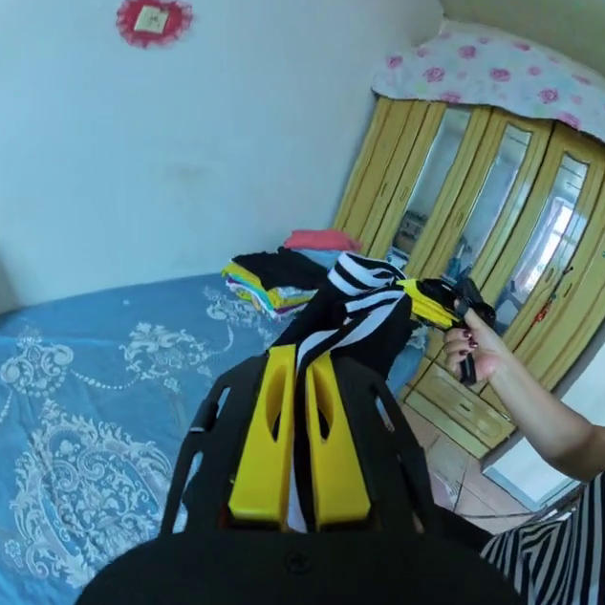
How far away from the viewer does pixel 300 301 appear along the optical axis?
4.236ft

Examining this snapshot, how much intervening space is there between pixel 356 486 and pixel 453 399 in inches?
80.26

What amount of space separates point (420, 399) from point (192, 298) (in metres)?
1.723

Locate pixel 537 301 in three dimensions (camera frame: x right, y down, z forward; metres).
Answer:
(1.367, -0.082, 1.229)

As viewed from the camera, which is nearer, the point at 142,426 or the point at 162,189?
the point at 142,426

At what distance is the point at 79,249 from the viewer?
856 mm

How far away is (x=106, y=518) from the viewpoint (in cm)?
32.1

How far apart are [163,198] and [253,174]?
0.504 meters

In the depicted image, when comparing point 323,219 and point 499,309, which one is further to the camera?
point 323,219

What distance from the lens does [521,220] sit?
1.260 metres

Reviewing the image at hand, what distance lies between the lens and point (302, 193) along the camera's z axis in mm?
1708

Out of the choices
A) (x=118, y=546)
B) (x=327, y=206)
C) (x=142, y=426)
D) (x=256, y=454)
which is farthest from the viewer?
(x=327, y=206)

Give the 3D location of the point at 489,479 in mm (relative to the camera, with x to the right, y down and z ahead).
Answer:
(1431, 1235, 1411)

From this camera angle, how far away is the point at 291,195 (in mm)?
1648

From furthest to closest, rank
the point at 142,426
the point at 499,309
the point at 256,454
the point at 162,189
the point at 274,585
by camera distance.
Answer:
1. the point at 499,309
2. the point at 162,189
3. the point at 142,426
4. the point at 256,454
5. the point at 274,585

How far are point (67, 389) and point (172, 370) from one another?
32.5 centimetres

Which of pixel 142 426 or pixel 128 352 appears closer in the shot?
pixel 142 426

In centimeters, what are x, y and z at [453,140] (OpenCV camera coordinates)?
(94.6, -109.4, 144.6)

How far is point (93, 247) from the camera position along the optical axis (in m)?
0.898

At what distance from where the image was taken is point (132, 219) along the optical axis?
990 mm

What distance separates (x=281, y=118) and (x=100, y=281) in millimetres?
1195

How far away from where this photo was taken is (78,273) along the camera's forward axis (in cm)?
88.6

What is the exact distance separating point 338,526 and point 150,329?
3.299ft
